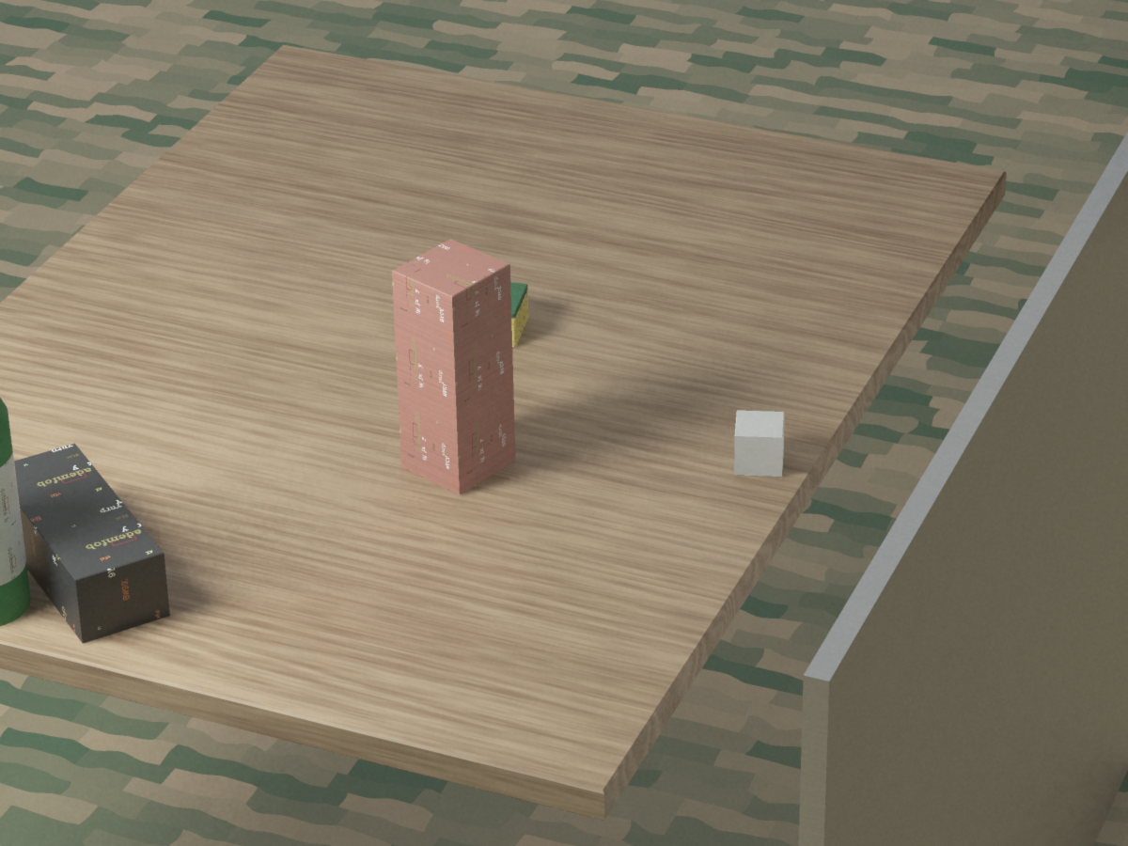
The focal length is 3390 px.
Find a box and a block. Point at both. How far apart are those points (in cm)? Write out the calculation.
Box: pixel (87, 546), depth ≈ 280.9 cm
Block: pixel (759, 443), depth ≈ 298.4 cm
Gap in the image plane ≈ 57.3 cm
Depth gap = 298.4 − 280.9 = 17.5 cm
Total distance = √(gap in the image plane² + depth gap²) = √(57.3² + 17.5²) = 59.9 cm
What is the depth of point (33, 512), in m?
2.85
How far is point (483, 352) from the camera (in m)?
2.94
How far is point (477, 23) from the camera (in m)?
5.46
